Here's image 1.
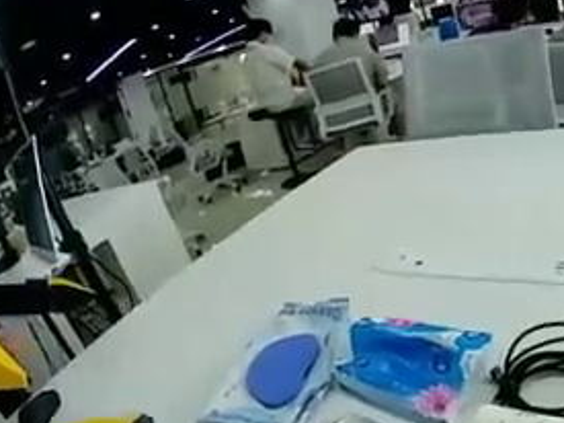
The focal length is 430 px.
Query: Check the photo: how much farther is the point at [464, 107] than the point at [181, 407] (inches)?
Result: 26.2
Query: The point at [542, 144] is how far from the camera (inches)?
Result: 32.8
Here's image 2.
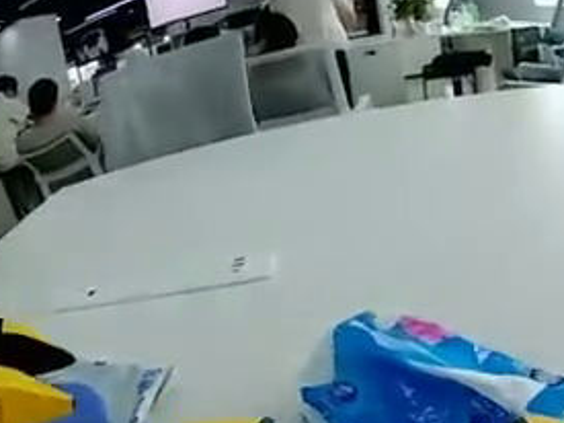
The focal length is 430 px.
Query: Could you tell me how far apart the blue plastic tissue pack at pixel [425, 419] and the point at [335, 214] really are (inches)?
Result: 13.5
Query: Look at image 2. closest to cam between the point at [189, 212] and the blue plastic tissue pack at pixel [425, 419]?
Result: blue plastic tissue pack at pixel [425, 419]
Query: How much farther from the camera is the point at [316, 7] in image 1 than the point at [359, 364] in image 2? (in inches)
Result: 204.5
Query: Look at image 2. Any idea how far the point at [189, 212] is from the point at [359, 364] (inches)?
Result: 18.7
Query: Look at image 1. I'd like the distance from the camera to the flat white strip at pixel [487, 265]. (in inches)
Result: 20.4
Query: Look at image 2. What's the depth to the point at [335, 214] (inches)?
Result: 20.4
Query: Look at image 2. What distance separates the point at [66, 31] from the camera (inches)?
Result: 214.8
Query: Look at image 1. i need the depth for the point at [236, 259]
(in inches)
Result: 33.8
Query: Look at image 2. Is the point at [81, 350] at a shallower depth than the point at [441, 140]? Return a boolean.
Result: true
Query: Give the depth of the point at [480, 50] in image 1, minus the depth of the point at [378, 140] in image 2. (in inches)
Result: 13.7
